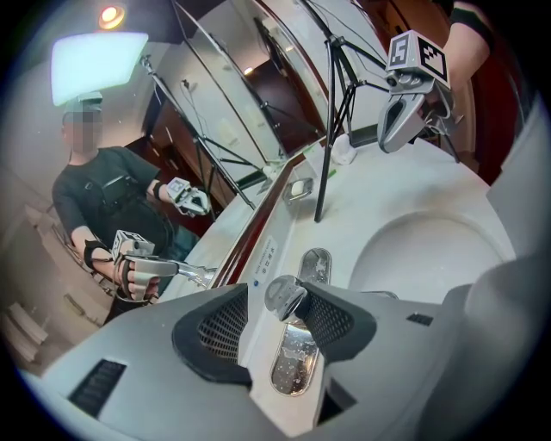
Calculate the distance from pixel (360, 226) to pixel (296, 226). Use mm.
~172 millimetres
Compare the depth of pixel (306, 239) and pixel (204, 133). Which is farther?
pixel (204, 133)
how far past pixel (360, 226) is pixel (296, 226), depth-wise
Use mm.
~109 millimetres
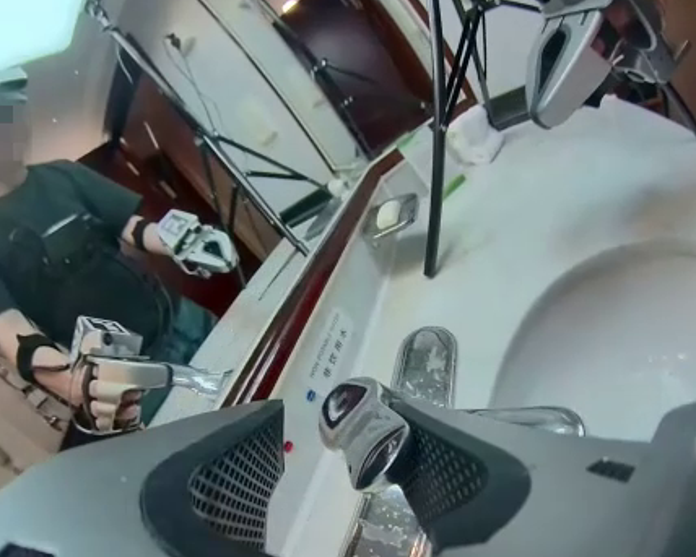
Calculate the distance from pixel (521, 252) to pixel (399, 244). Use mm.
~214 millimetres
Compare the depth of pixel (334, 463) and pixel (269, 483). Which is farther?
pixel (334, 463)
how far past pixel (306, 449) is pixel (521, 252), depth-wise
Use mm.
~71 millimetres
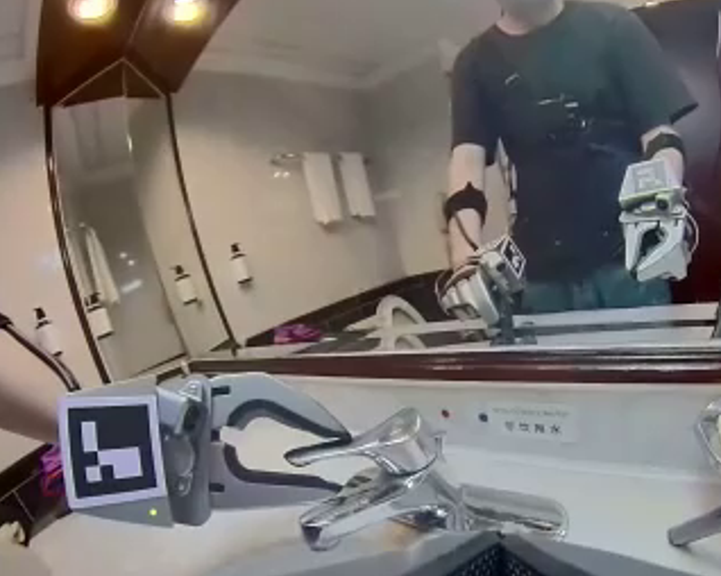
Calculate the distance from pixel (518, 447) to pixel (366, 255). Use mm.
~1755 millimetres
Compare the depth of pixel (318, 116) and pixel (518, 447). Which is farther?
pixel (318, 116)
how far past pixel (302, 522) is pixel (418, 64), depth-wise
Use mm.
~1649 millimetres
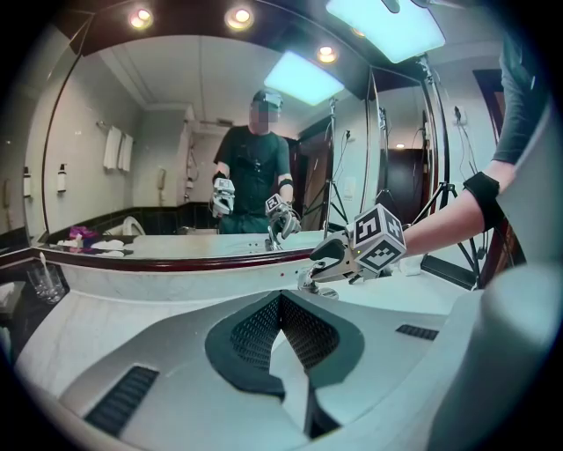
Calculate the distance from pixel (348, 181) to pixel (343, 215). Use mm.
~311 millimetres
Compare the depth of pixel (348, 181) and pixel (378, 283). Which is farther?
pixel (348, 181)
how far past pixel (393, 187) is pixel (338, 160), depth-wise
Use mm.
~338 millimetres
